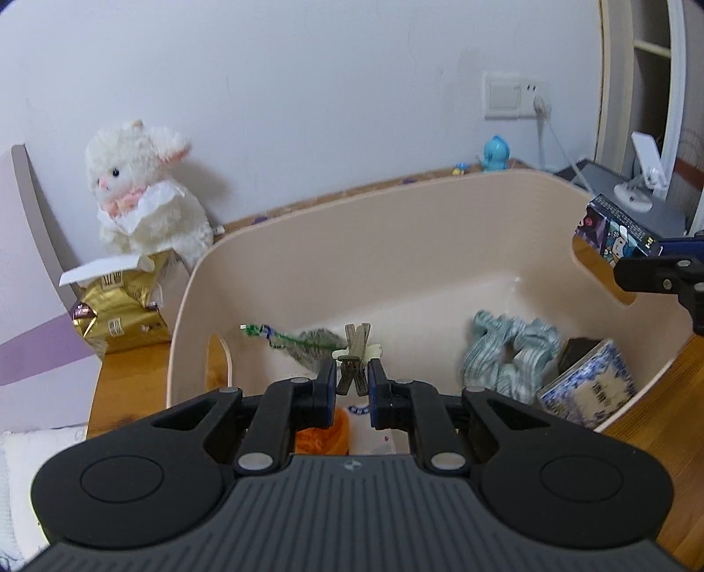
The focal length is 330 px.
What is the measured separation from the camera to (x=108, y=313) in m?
0.287

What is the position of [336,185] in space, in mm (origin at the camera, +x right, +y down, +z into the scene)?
(-28, -166, 517)

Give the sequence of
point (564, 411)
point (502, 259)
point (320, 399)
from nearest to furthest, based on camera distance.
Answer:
point (320, 399), point (564, 411), point (502, 259)

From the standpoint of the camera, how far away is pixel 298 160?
47.5 centimetres

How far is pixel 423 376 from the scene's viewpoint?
0.800 ft

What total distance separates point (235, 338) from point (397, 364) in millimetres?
126

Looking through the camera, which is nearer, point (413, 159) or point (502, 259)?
point (502, 259)

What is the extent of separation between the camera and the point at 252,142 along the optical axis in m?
0.435

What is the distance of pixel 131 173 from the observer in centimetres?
30.9

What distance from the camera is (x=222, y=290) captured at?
0.218 metres

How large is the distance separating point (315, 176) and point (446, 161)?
23.6 centimetres

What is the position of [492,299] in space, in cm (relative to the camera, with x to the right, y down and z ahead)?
(13.0, 1.2, 29.0)

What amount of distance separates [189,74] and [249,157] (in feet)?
0.530

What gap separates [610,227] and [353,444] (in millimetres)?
199

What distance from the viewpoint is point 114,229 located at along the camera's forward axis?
12.63 inches

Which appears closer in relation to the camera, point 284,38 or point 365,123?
point 284,38

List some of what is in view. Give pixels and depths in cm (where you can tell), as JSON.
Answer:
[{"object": "small clip", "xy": [356, 357]}, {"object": "beige bin", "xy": [396, 228], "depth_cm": 25.2}]

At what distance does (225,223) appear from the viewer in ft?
1.632
